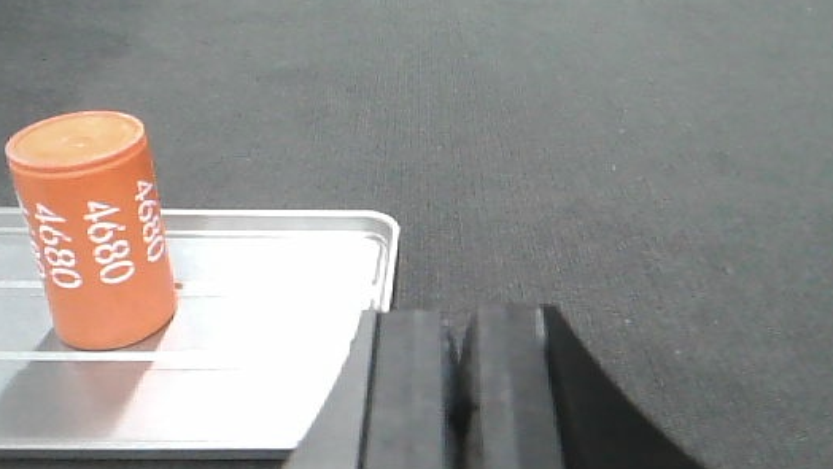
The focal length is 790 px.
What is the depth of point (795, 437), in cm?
27.6
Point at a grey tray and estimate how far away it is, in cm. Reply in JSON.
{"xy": [232, 380], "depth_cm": 29.6}
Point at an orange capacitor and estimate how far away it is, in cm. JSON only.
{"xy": [85, 180], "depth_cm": 27.8}
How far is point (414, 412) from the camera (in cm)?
8.9
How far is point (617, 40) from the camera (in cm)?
60.9
